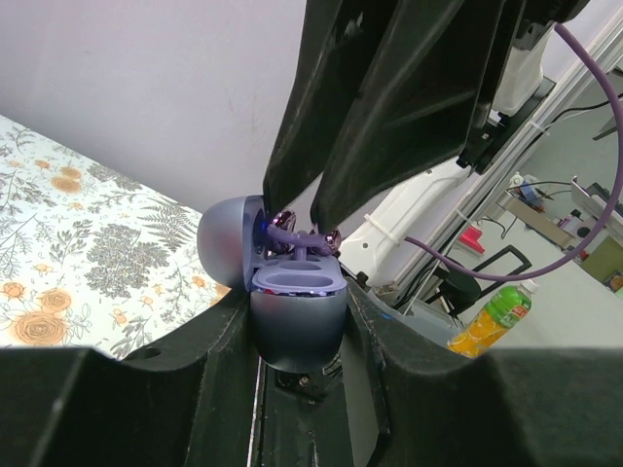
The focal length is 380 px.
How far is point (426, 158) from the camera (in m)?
0.148
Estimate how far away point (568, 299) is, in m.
2.014
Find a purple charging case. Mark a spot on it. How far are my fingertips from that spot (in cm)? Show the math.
Where the fingertips would meet: at (300, 283), depth ≈ 14.9 cm
Purple charging case: at (297, 292), depth ≈ 9.6 cm
Ahead = object depth − fingertip depth = 9.6 − 14.9 = -5.3 cm
Right of the fingertips ≈ 0.0 cm
Down from the fingertips ≈ -0.4 cm
Total distance = √(ahead² + right² + down²) = √((-5.3)² + 0.0² + (-0.4)²) = 5.3 cm
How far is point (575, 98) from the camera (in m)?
0.661
